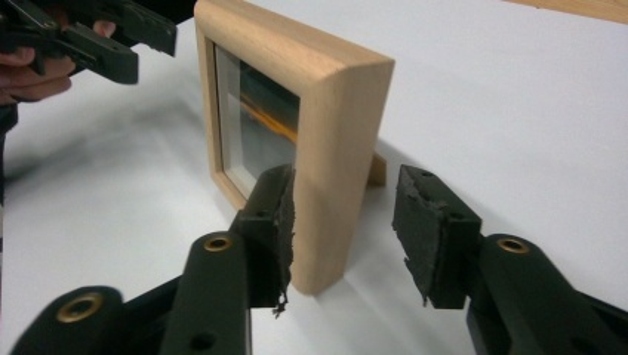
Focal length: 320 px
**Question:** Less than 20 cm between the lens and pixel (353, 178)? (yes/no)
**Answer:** yes

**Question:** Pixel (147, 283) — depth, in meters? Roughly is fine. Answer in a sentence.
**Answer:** Along the camera's viewing axis, pixel (147, 283) is 0.21 m out.

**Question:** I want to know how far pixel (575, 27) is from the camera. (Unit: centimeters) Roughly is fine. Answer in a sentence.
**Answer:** The distance from the camera to pixel (575, 27) is 28 cm.

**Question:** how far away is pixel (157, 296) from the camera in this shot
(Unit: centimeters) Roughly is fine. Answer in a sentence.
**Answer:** The z-distance from the camera to pixel (157, 296) is 6 cm.

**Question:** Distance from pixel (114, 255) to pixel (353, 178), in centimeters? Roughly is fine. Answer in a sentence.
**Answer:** The straight-line distance between pixel (353, 178) and pixel (114, 255) is 19 cm.

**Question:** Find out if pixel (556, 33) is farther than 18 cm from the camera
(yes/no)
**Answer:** yes

